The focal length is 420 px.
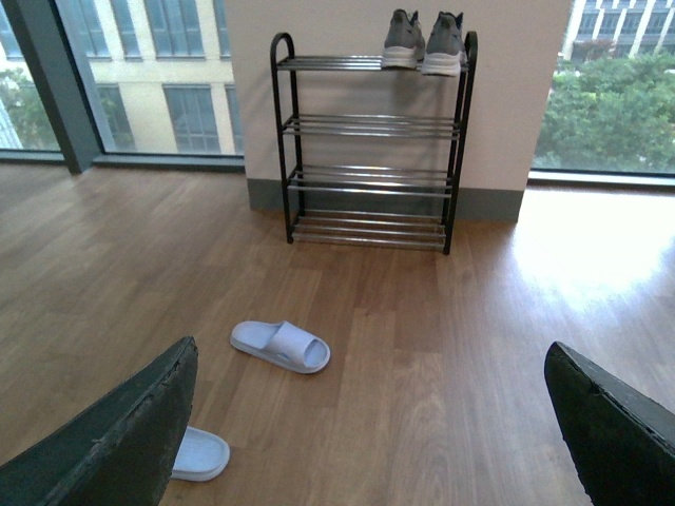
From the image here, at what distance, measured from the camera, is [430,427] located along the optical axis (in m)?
0.70

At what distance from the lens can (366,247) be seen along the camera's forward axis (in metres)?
1.19

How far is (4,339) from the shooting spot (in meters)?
0.90

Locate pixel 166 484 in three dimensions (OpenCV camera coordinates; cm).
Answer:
(-3.6, 4.8, 8.7)

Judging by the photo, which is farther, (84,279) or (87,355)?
(84,279)

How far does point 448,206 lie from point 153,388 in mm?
1181

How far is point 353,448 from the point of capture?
674 mm

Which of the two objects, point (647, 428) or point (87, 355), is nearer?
point (647, 428)

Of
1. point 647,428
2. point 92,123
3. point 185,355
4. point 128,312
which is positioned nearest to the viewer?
point 647,428

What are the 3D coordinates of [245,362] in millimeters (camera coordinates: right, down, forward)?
(-185, 208, 837)

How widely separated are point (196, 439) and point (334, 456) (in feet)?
0.76

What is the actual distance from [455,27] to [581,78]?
708 mm

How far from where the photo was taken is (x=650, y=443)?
6.9 cm

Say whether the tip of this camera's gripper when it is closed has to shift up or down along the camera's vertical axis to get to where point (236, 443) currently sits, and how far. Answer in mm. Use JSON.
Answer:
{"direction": "down", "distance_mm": 284}

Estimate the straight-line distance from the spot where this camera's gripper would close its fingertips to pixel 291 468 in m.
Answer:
0.64

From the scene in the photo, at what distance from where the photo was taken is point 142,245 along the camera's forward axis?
1.20m

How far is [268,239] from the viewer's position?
1.23 meters

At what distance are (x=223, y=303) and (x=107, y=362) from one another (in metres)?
0.27

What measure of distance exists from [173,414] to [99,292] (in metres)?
1.09

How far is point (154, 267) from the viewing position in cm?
111.0

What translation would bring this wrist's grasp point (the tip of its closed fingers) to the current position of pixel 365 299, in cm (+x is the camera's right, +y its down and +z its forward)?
(5.7, 7.6, 89.1)

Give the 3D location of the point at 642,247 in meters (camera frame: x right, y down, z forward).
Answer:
(0.866, -0.031, 1.181)

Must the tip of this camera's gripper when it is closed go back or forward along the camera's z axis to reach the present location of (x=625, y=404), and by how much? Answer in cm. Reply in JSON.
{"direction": "back", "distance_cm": 2.5}

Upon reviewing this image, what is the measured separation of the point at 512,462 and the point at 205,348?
0.60 meters

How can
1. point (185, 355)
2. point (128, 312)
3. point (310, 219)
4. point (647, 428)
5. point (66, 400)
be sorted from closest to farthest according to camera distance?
point (647, 428) < point (185, 355) < point (66, 400) < point (128, 312) < point (310, 219)

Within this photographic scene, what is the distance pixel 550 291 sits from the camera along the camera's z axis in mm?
1018
